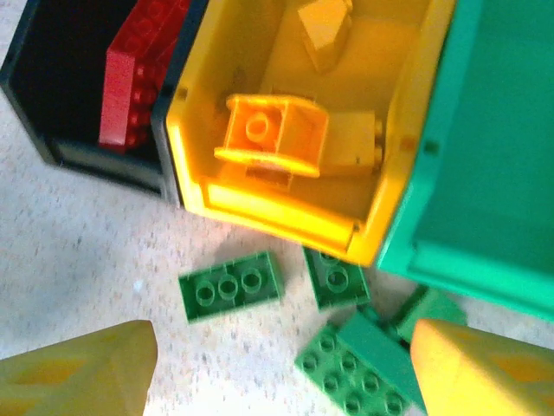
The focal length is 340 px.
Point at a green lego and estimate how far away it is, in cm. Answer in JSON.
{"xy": [248, 281], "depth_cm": 21.7}
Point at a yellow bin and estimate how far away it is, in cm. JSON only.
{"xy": [251, 49], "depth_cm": 21.9}
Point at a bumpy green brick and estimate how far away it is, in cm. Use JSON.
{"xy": [349, 381], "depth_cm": 19.4}
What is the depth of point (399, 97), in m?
0.167
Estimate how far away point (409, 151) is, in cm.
14.8
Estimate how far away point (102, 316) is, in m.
0.254
